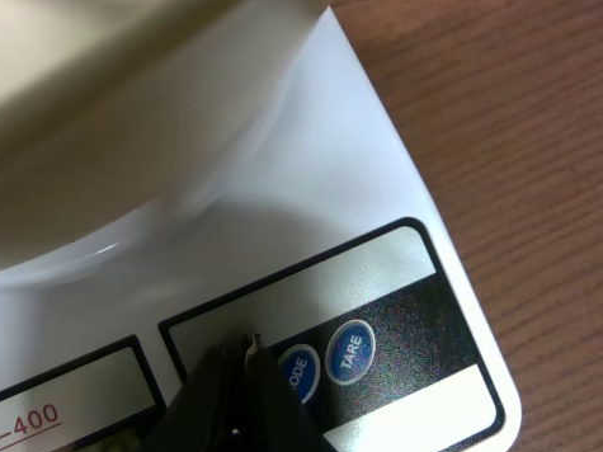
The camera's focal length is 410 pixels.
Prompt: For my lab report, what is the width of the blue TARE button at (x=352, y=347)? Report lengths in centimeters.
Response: Somewhere near 1.1 cm.

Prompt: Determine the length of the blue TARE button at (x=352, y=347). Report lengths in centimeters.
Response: It measures roughly 1.6 cm.

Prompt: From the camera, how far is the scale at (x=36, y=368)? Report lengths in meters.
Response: Depth: 0.095 m.

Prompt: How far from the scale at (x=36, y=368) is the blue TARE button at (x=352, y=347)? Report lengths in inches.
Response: Looks like 2.9 in.

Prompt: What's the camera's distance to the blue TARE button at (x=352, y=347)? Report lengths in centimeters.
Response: Roughly 9.8 cm from the viewpoint.

